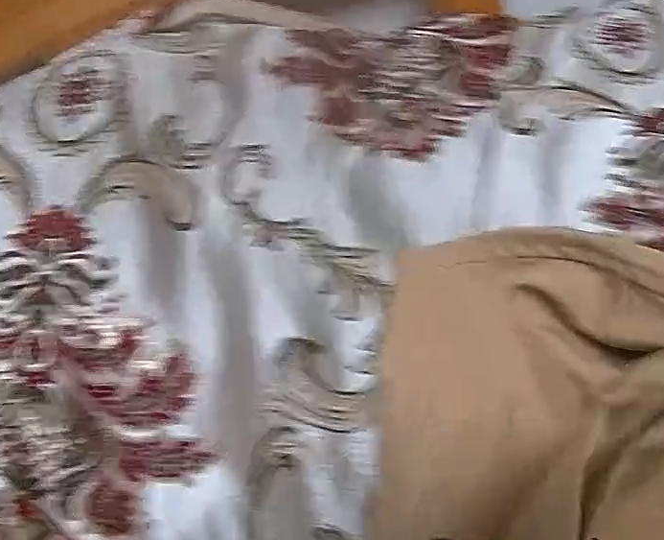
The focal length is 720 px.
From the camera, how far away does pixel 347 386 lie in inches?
11.40

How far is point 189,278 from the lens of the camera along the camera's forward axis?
0.346 metres

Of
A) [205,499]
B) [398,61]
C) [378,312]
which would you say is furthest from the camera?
[398,61]

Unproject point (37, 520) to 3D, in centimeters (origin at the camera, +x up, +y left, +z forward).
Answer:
(-9.3, 12.4, 25.6)

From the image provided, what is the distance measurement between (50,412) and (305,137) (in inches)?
8.06

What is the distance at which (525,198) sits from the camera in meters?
0.333

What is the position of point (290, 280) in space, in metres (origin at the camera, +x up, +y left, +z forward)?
(-0.005, 0.020, 0.340)

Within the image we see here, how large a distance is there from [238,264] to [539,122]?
0.570ft

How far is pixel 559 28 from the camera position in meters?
0.421

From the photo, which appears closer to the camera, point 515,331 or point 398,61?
point 515,331

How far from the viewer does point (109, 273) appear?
0.338 m

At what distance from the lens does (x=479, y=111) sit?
0.385 meters

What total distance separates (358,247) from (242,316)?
6.7 cm

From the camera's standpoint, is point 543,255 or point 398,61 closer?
point 543,255

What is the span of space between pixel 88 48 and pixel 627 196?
0.331 meters

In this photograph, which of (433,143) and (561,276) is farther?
(433,143)

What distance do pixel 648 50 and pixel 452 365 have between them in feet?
0.837

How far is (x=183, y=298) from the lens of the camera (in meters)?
0.338

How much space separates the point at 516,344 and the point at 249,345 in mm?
125

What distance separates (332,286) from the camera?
33.5 centimetres

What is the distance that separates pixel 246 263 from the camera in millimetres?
350

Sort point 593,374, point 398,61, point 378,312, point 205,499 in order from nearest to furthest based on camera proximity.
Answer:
1. point 593,374
2. point 205,499
3. point 378,312
4. point 398,61

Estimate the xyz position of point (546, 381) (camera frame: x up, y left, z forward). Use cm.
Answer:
(-3.9, -7.5, 23.6)
